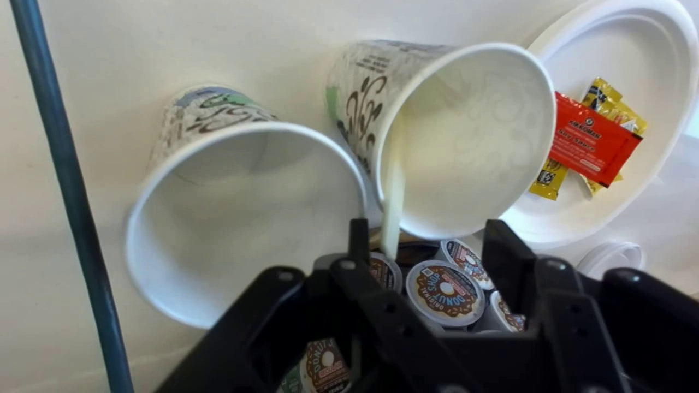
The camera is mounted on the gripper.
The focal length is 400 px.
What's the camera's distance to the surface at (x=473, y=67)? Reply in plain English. Along the camera's viewing axis, the surface at (x=473, y=67) is 18.4 centimetres out.
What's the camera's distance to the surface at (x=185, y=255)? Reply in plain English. Along the camera's viewing axis, the surface at (x=185, y=255) is 18.1 centimetres out.
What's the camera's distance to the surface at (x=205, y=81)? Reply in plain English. Along the camera's viewing axis, the surface at (x=205, y=81) is 22.2 centimetres out.
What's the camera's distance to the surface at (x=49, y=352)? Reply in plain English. Along the camera's viewing axis, the surface at (x=49, y=352) is 26.4 centimetres out.
